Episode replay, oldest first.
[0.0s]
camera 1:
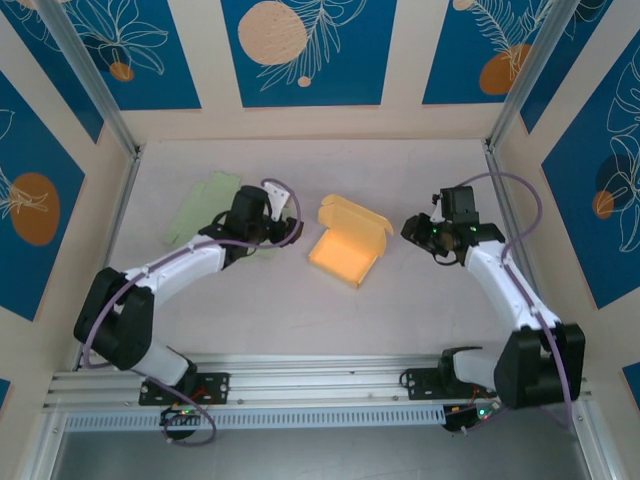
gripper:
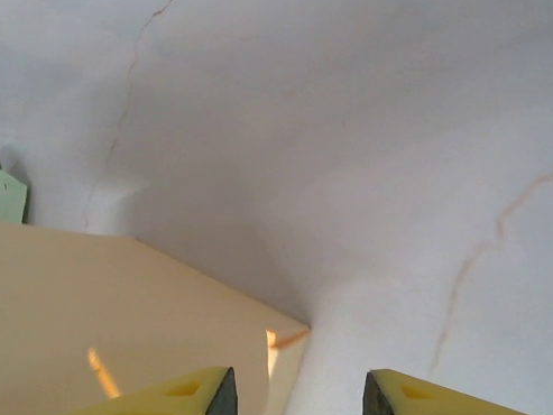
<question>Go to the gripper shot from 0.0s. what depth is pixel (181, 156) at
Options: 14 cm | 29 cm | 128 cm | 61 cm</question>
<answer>29 cm</answer>
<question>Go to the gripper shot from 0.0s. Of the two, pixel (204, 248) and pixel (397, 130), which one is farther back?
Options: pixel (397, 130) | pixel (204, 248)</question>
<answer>pixel (204, 248)</answer>
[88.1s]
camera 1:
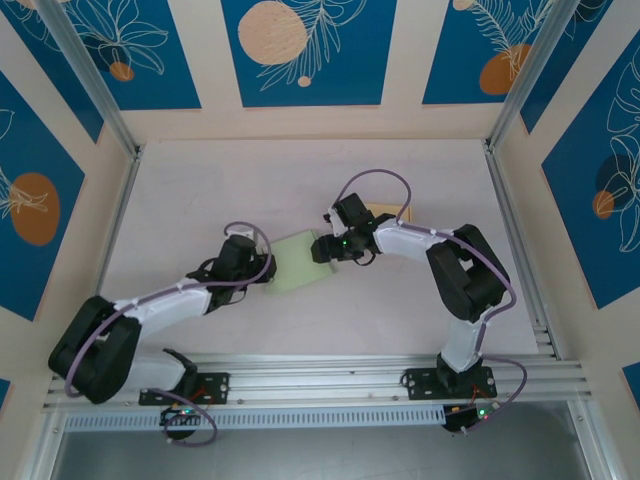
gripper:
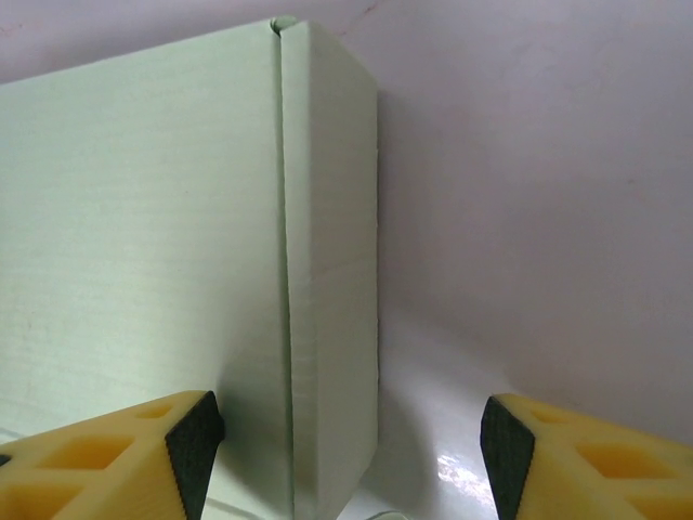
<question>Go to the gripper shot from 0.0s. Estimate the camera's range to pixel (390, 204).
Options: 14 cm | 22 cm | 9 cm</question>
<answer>22 cm</answer>
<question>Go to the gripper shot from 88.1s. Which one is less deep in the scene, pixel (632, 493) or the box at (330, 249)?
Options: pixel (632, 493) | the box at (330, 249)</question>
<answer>pixel (632, 493)</answer>
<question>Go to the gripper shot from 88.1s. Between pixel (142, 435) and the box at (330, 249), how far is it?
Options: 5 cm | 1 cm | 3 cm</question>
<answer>5 cm</answer>
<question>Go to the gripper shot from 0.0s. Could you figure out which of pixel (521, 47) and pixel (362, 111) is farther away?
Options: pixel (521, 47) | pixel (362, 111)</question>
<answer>pixel (362, 111)</answer>
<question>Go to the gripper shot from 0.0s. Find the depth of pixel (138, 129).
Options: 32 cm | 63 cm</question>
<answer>32 cm</answer>
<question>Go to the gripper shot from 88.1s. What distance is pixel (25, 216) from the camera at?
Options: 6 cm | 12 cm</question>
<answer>12 cm</answer>
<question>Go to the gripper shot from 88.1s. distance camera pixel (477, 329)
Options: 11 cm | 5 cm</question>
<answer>11 cm</answer>
